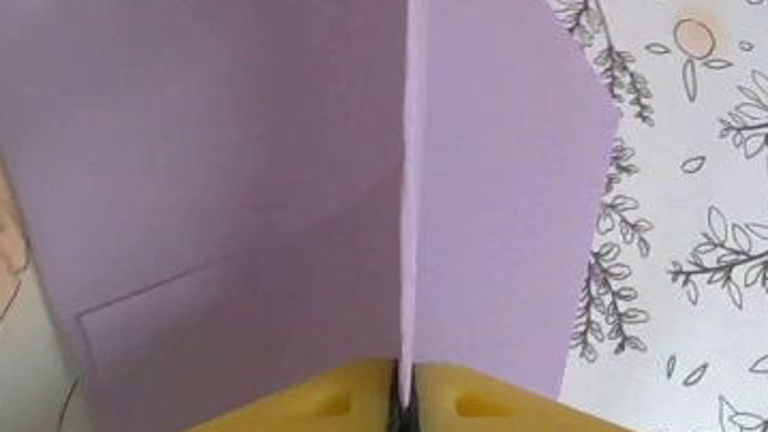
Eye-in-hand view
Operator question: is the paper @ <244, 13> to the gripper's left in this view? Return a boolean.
True
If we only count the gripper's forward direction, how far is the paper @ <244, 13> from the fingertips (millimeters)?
61
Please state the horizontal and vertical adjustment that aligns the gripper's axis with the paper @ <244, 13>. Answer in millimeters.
26 left; 24 up
